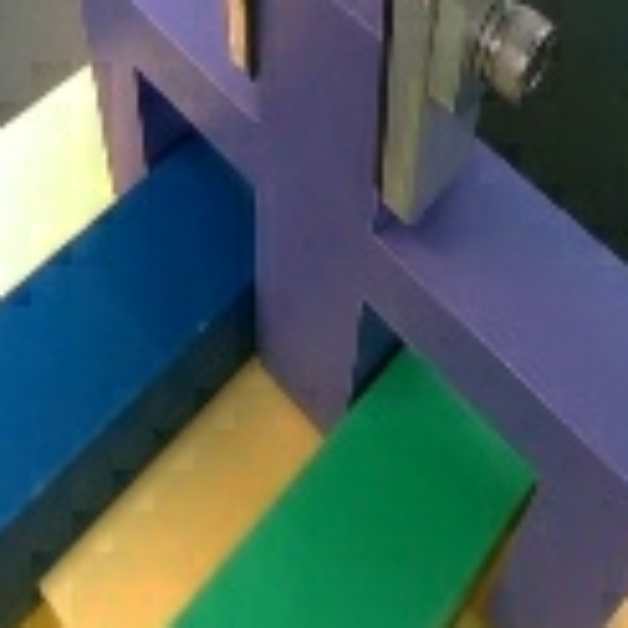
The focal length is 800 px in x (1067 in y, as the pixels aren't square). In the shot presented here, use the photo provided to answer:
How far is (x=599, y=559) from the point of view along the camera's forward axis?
141 mm

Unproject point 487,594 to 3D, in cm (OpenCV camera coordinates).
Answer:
(3.9, 4.7, 18.0)

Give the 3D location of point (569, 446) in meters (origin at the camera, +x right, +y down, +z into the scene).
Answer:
(0.042, 0.016, 0.133)

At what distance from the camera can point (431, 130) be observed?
122mm

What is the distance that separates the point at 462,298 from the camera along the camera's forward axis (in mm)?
141

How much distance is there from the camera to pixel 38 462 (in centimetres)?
16.9

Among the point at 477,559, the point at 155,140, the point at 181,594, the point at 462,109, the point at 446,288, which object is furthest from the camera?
the point at 155,140

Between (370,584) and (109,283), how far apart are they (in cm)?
8.0

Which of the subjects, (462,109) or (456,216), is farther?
(456,216)

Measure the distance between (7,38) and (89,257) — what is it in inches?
7.10

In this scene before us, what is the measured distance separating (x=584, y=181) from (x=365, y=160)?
18.9 centimetres

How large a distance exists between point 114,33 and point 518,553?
125 millimetres

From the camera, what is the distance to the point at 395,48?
11.3 cm

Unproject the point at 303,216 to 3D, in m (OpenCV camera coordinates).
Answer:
(-0.002, -0.015, 0.160)

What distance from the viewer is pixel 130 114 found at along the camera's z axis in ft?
0.66

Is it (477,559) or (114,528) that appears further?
(114,528)

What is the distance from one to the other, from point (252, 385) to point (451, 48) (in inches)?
4.59

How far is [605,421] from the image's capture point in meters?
0.13

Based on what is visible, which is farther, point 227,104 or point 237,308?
point 237,308

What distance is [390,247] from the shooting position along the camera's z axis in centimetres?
14.5

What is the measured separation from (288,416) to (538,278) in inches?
3.28

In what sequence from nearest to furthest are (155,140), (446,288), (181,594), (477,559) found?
(446,288) → (477,559) → (181,594) → (155,140)

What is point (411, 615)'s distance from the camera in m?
0.16
